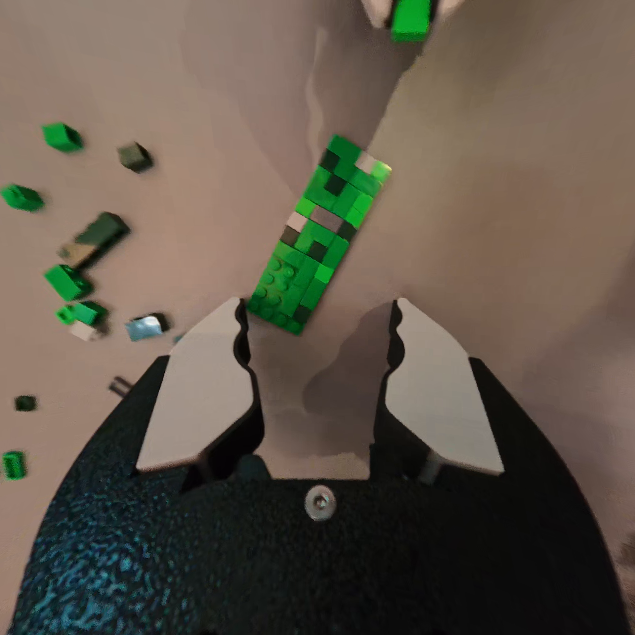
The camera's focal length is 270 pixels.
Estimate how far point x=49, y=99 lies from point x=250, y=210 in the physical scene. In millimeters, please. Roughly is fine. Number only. 103
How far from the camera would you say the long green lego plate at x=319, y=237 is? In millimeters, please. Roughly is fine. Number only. 136
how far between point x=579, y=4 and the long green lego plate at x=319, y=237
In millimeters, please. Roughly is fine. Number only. 163
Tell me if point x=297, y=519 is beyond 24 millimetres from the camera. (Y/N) Y
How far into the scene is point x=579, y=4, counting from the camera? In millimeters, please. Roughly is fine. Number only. 126
